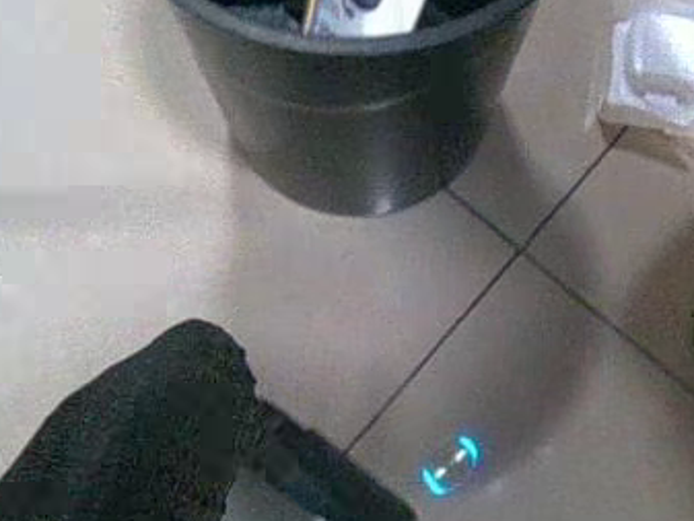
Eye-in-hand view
[request] what's the real distance the spot at x=629, y=379 to the spot at x=672, y=487
Give it in millimetres. Tell me briefly.
[reply] Somewhere around 80 mm.
[request] the depth at the spot at x=491, y=367 in millimetres? Answer in a sentence.
[reply] The depth is 588 mm.
[request] Based on this photo, what's the distance between the spot at x=493, y=141 and the spot at x=491, y=367 in millimetres? Tell me briefly.
[reply] 176 mm
[request] From this vantage point, how far off is the spot at x=672, y=487 in millimetres? Tell me briefly.
[reply] Roughly 558 mm.
